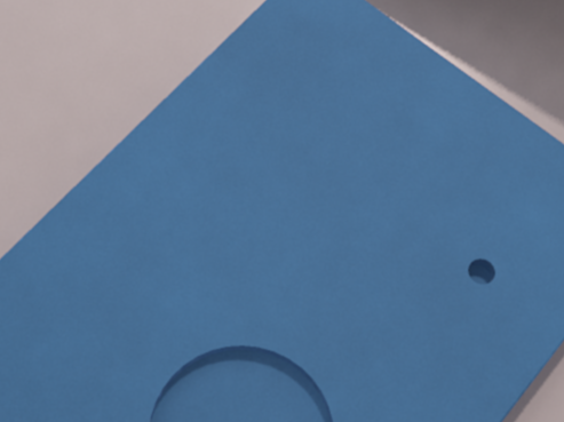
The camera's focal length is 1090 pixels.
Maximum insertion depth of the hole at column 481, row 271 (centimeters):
0.4 centimeters
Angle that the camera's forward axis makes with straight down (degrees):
23°
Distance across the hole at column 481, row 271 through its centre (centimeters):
0.7 centimeters
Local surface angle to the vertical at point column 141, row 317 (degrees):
90°
